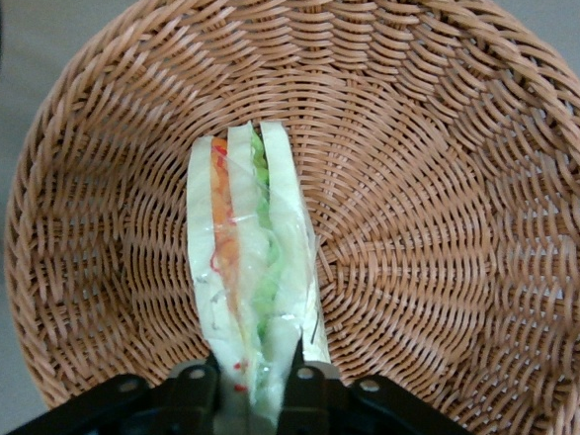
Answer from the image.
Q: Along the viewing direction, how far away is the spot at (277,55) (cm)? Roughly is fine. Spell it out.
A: Twenty centimetres
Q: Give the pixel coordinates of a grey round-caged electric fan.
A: No grey round-caged electric fan in this image
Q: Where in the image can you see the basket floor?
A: (447,226)
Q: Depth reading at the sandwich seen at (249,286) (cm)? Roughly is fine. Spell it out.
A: Fourteen centimetres
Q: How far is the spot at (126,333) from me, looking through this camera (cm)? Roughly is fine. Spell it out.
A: Twenty-three centimetres
